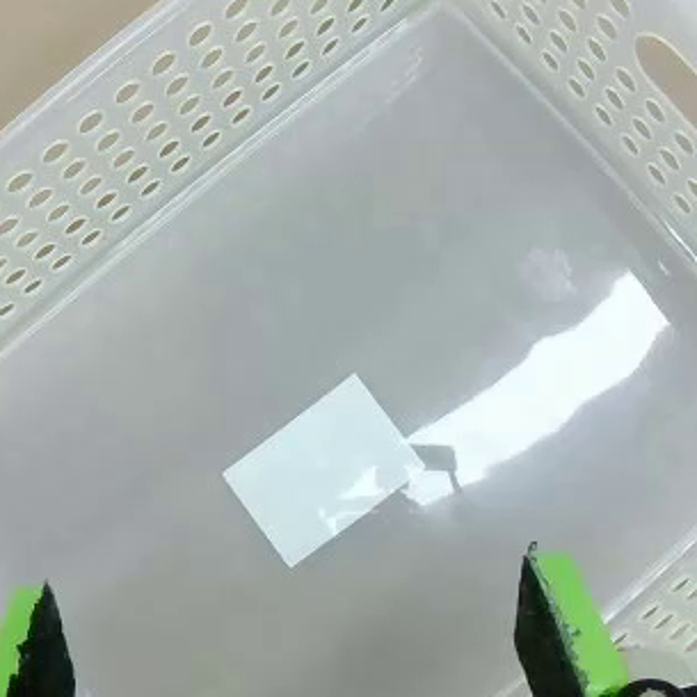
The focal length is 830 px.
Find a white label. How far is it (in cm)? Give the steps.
Position in the image: (321, 471)
Opposite edges: (254, 523), (390, 421)
Size in pixels = sqrt((390 - 254)^2 + (523 - 421)^2) = 170 px
Actual size ≈ 5.0 cm
Distance from the camera = focal length * actual size / size in pixels = 830 * 5.0 / 170 = 24.4 cm
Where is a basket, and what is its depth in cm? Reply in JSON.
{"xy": [106, 94], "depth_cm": 20.0}
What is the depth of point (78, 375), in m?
0.258
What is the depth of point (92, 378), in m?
0.257
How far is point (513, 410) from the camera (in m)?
0.236
